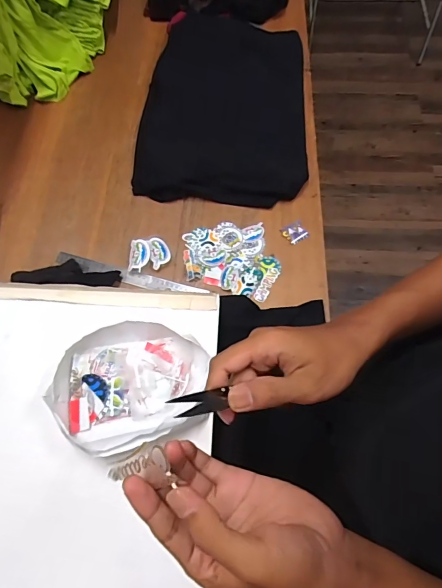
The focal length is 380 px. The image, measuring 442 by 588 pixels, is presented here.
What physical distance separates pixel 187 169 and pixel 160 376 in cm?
46.8

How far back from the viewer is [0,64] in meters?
0.804

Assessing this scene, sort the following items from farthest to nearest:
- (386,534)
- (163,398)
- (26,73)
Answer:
1. (26,73)
2. (163,398)
3. (386,534)

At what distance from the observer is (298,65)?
0.952 m

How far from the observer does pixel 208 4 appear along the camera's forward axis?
0.937 m

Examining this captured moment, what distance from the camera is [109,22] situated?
0.986m

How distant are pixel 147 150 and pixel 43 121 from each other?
29.2 cm

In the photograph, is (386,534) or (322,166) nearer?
(386,534)

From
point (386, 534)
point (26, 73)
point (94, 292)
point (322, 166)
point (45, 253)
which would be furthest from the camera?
point (322, 166)

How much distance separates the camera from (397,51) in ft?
6.729

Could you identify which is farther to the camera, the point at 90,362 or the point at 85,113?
the point at 85,113

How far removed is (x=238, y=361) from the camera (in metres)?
0.299

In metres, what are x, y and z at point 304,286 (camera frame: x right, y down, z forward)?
(0.167, -0.019, 0.761)

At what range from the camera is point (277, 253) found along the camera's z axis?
780 mm

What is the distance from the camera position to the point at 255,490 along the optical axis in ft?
0.987

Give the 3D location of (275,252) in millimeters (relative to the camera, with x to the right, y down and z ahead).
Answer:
(114, -90, 780)

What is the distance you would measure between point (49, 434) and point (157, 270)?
34.2 centimetres

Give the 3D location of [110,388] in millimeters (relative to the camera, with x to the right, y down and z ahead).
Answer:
(-146, 123, 522)

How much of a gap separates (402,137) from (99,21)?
155.2 cm

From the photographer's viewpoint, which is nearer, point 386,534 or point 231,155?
point 386,534

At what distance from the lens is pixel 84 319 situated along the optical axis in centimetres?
57.5

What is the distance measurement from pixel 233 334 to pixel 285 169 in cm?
41.4

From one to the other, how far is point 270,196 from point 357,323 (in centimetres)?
52.6
